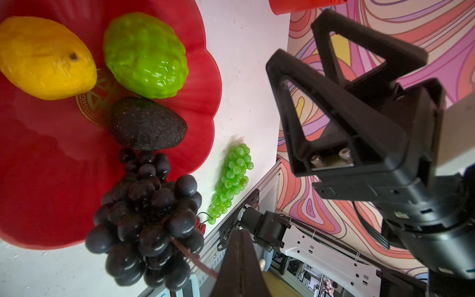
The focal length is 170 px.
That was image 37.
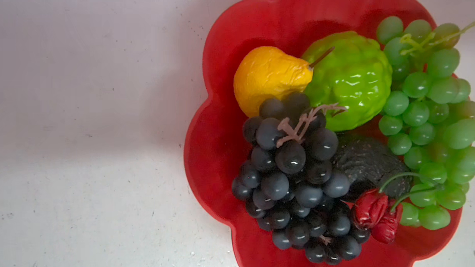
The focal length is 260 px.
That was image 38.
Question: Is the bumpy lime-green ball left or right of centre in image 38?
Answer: Right.

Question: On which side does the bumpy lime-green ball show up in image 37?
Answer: Left.

